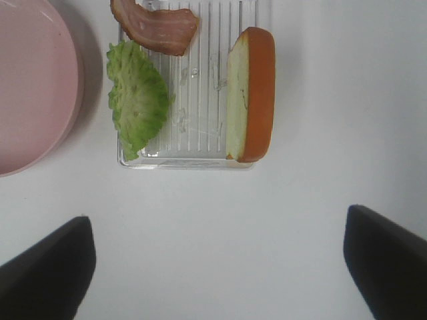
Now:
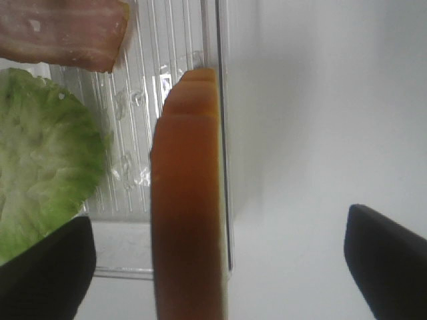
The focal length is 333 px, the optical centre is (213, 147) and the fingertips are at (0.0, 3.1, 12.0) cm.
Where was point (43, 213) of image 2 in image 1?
[129, 135]
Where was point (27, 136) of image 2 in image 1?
[131, 84]
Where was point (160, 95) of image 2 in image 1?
[208, 72]
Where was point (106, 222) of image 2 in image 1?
[160, 157]
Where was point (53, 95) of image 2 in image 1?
[145, 65]
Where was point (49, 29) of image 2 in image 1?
[148, 29]
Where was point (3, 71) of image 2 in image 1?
[128, 42]
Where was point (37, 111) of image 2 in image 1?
[136, 72]
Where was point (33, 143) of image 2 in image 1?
[132, 90]
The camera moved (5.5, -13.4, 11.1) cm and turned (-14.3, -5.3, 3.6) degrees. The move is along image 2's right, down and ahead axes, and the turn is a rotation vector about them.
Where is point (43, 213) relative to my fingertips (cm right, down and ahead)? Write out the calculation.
Same point in image 1: (129, 135)
Lens distortion: small
Without the rotation = (129, 135) rotated by (14.3, 5.3, -3.6) degrees = (155, 55)
Shift in y = 55 - 213 = -158 px
Pixels from centre = 55 - 147 = -92 px
Depth = (focal length * move down - pixels from centre * move ahead) / shift = (333 * (-13.4) - (-92) * 11.1) / (-158) = (-4462.2 - (-1021.2)) / (-158) = -3441 / (-158) = 21.8 cm
Right of the camera ~ -11.0 cm
Down from the camera ~ 4.2 cm
Offset = (right, down, depth) - fingertips = (-11.0, 4.2, 21.8) - (0.0, 3.1, 12.0) = (-11.0, 1.1, 9.8) cm
Between the fingers? no
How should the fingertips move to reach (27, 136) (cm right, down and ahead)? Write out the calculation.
Same point in image 1: (131, 84)
Lens distortion: small
Without the rotation = (131, 84) rotated by (14.3, 5.3, -3.6) degrees = (151, -1)
Shift in y = -1 - 136 = -137 px
Pixels from centre = -1 - 147 = -148 px
Depth = (focal length * move down - pixels from centre * move ahead) / shift = (333 * (-13.4) - (-148) * 11.1) / (-137) = (-4462.2 - (-1642.8)) / (-137) = -2819.4 / (-137) = 20.6 cm
Right of the camera = (x - centre x) * depth / focal length = (27 - 213) * 20.6 / 333 = -11.5 cm
Down from the camera = (y - centre y) * depth / focal length = (136 - 147) * 20.6 / 333 = -0.7 cm
Offset = (right, down, depth) - fingertips = (-11.5, -0.7, 20.6) - (0.0, 3.1, 12.0) = (-11.5, -3.8, 8.6) cm
Between the fingers? no
